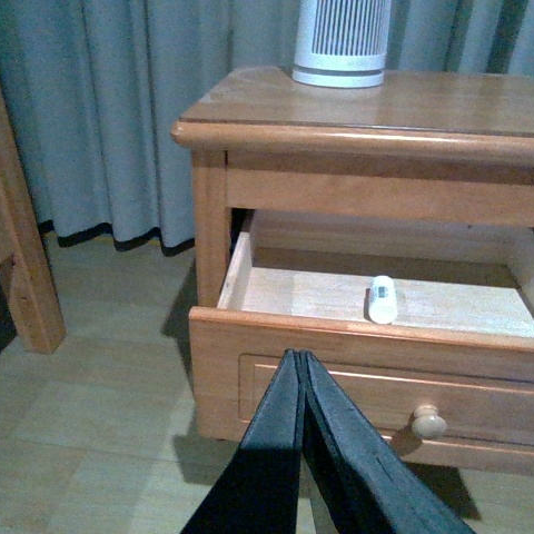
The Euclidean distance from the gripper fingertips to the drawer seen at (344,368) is 9.7 in.
